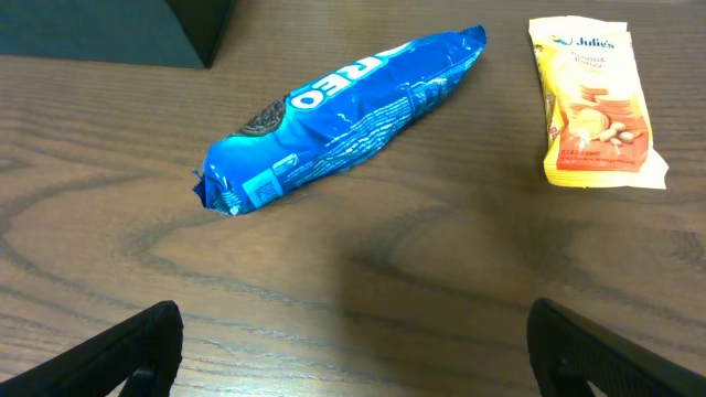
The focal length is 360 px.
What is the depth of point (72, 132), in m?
0.243
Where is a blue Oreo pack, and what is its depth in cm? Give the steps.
Location: (324, 128)
Edge pixels: (194, 189), (479, 55)
Apparent size = sqrt((479 - 194)^2 + (189 - 55)^2) = 315 px
Actual size: about 17.2 cm
Distance from the camera = focal length * actual size / apparent size = 360 * 17.2 / 315 = 19.7 cm
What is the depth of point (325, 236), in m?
0.206
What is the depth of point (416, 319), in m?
0.186
